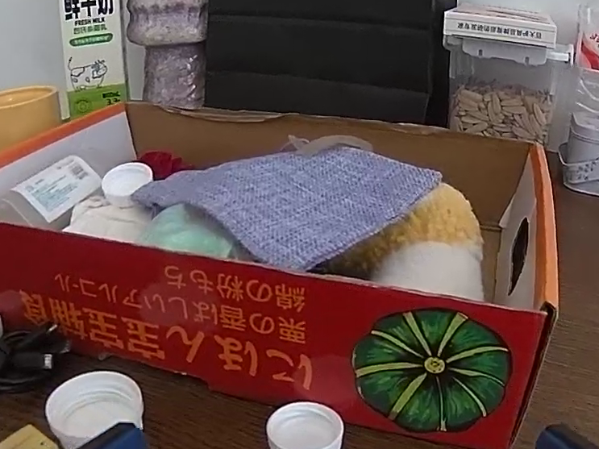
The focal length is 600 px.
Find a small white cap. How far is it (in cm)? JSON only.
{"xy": [304, 434], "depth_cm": 22.9}
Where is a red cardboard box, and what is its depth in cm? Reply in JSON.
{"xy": [214, 319], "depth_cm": 23.4}
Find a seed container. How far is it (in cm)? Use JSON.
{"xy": [500, 77], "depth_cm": 51.6}
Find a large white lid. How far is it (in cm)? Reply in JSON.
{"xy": [94, 408], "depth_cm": 22.8}
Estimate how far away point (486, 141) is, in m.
0.389
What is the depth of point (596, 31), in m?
0.520
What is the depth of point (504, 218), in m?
0.411
